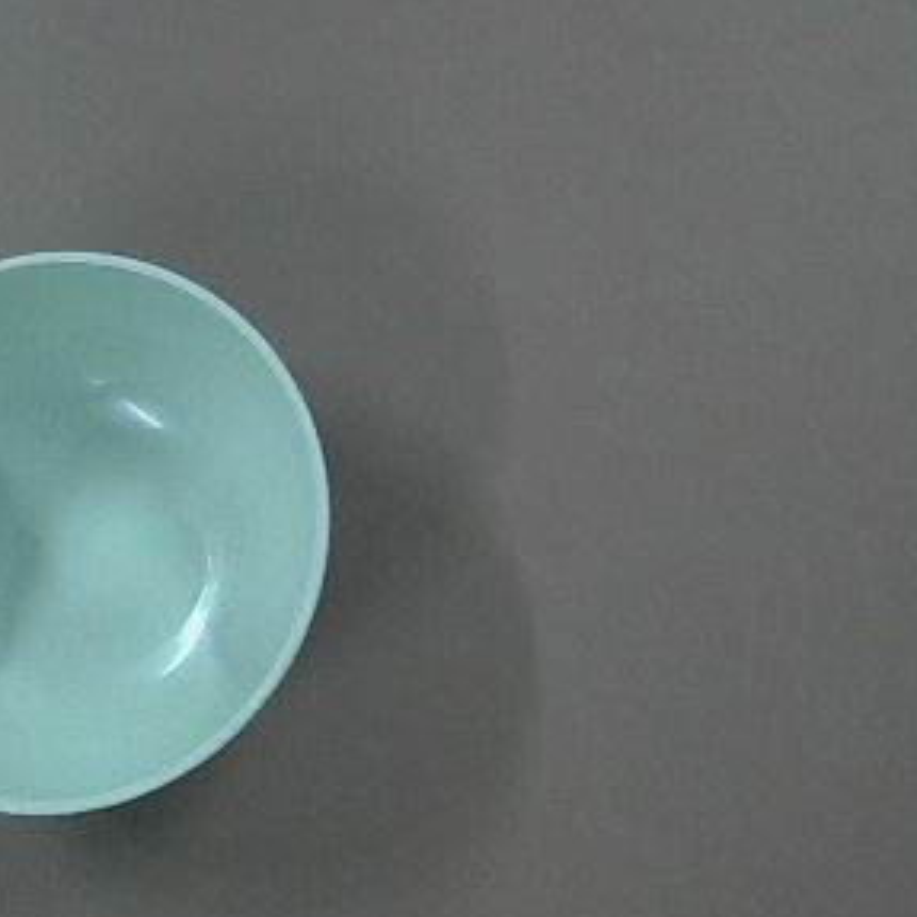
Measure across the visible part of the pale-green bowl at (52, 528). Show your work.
True size: about 13.5 cm
Edge pixels: (55, 254), (55, 816)
Apparent size = 816 - 254 = 562 px
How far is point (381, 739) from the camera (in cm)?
38.6
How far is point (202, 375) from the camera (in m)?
0.371
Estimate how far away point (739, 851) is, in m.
0.367
